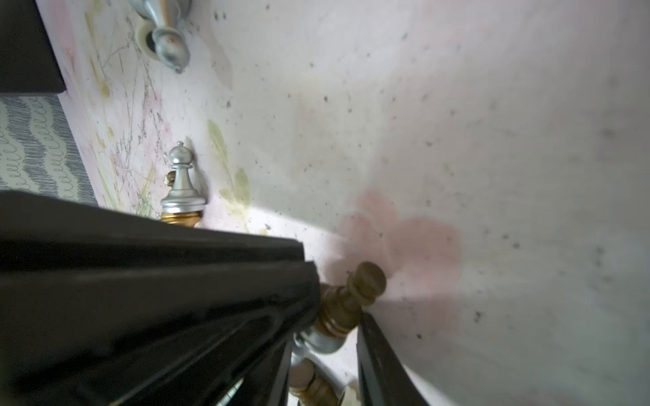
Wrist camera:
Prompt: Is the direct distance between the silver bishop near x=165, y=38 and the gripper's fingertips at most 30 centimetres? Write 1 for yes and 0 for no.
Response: 1

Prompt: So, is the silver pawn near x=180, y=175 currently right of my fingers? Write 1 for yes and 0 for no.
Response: 0

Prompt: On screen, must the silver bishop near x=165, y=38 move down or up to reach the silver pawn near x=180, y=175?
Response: Down

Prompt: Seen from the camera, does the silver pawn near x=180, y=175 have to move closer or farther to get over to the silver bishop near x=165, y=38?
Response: Closer

